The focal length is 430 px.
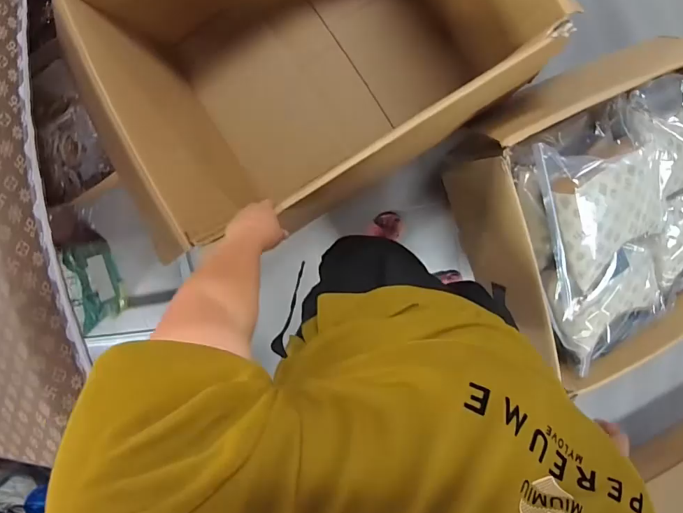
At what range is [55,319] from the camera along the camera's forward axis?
525mm

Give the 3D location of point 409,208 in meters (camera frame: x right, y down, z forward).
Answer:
(0.198, -0.137, 1.237)

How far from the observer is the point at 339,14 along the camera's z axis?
1135mm

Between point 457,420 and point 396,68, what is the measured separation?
45.22 inches

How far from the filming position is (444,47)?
1.117 metres

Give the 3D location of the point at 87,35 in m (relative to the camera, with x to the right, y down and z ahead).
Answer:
(-0.549, -0.469, 0.725)

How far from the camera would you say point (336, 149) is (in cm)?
121.0

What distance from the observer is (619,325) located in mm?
822

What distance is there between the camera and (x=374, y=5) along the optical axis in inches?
43.82

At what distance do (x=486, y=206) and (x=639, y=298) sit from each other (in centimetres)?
45.3

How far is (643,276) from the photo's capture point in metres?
0.795

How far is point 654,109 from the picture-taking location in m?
0.764

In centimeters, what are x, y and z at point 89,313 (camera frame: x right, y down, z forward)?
(-74.0, 18.5, 111.8)

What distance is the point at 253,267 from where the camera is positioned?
18.39 inches
